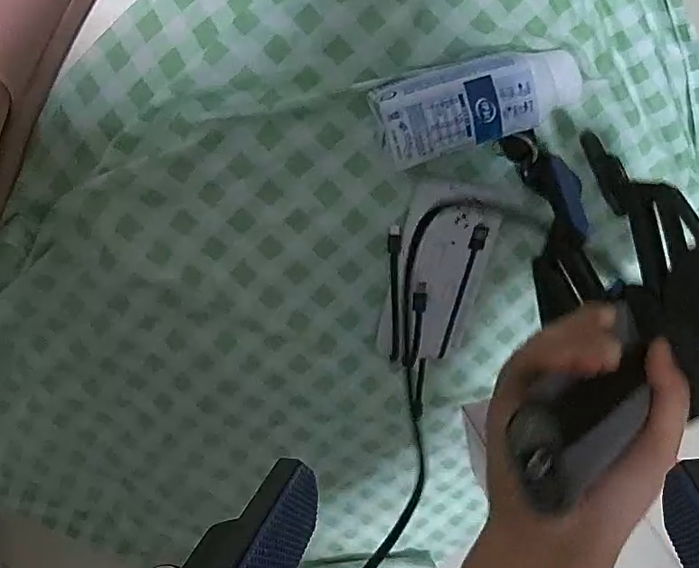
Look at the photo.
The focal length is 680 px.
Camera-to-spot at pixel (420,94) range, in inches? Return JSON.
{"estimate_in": 11.7}
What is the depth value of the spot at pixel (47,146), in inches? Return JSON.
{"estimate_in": 12.1}
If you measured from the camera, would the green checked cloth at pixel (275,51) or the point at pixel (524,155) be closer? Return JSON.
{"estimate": "green checked cloth"}
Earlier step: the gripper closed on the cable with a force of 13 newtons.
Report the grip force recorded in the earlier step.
The recorded grip force was 13 newtons.
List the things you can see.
A checked cloth, a white and blue bottle, a flat white object, a black cable with connectors, a hand and a dark gripper-like device.
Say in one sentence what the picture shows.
A hand holds a dark mechanical device over a green checked cloth where a bottle, a flat white object and a black multi-connector cable are lying.
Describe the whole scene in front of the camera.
A green and white checked cloth covers the surface, with a white and blue labelled bottle lying on it near a flat white object and a black cable with several connectors. On the right, a hand holds a dark gripper-like device. The tips of two dark blue textured fingers show at the bottom of the view.
